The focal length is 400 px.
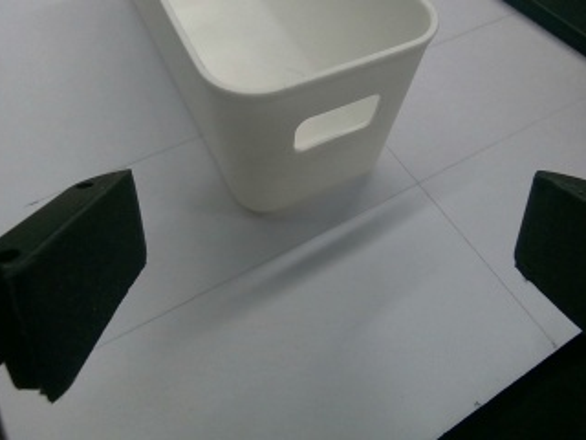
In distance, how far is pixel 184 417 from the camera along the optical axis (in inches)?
6.64

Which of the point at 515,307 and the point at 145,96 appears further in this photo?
the point at 145,96

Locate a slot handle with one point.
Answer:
(334, 123)

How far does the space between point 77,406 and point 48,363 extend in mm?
133

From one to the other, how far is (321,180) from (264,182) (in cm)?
3.6

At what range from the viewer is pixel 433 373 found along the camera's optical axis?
0.178 m

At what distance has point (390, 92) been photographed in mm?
165

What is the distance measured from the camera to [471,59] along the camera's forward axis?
0.282 metres

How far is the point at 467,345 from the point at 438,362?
0.056 ft

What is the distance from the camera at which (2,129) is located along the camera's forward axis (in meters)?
0.244

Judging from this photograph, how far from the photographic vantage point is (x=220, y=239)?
0.689 ft

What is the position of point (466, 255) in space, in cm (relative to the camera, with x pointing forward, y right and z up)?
(20.7, 9.1, -1.9)

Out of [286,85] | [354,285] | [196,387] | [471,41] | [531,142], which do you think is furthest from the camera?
[471,41]

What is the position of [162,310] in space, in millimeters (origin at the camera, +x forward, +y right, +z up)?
(191, -62, -43)

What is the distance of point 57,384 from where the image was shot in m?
0.065

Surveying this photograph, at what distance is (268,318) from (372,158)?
100mm

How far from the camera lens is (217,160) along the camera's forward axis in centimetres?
22.3
